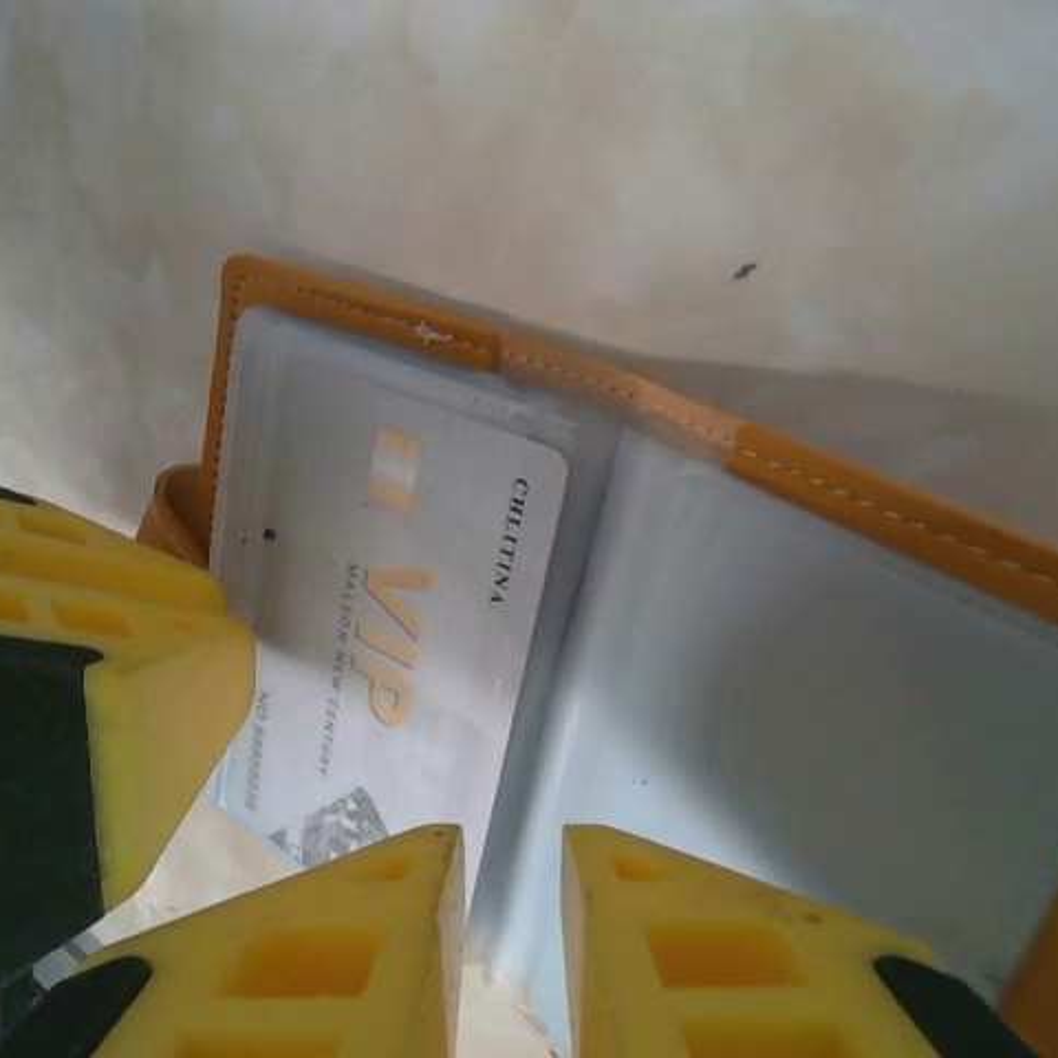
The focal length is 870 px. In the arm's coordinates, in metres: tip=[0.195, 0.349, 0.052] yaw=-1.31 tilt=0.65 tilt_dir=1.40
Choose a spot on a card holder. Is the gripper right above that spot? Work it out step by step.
Card holder: pixel (918, 717)
Spot straight below the gripper: (637, 765)
Offset right in the picture: about 0.034 m
Offset up in the picture: about 0.015 m
Picture right, in the arm's axes = (cos(yaw), sin(yaw)) = (cos(-1.31), sin(-1.31)) = (0.258, -0.966)
Picture up, in the arm's axes = (-sin(yaw), cos(yaw)) = (0.966, 0.258)
Move = offset right * picture right + offset up * picture up = 0.034 * (0.258, -0.966) + 0.015 * (0.966, 0.258) = (0.023, -0.029) m
Goal = tip + move = (0.195, 0.349) + (0.023, -0.029) = (0.218, 0.320) m
Length of the move = sqrt(0.023^2 + (-0.029)^2) = 0.037 m
Lined up (within 0.02 m)? 0.037 >= 0.02, so no
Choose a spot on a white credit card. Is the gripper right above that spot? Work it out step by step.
White credit card: pixel (384, 567)
Spot straight below the gripper: (637, 765)
Offset right in the picture: about -0.040 m
Offset up in the picture: about 0.023 m
Picture right, in the arm's axes = (cos(yaw), sin(yaw)) = (cos(-1.31), sin(-1.31)) = (0.258, -0.966)
Picture up, in the arm's axes = (-sin(yaw), cos(yaw)) = (0.966, 0.258)
Move = offset right * picture right + offset up * picture up = -0.040 * (0.258, -0.966) + 0.023 * (0.966, 0.258) = (0.012, 0.045) m
Goal = tip + move = (0.195, 0.349) + (0.012, 0.045) = (0.207, 0.394) m
Length of the move = sqrt(0.012^2 + 0.045^2) = 0.047 m
Lined up (within 0.02 m)? 0.047 >= 0.02, so no
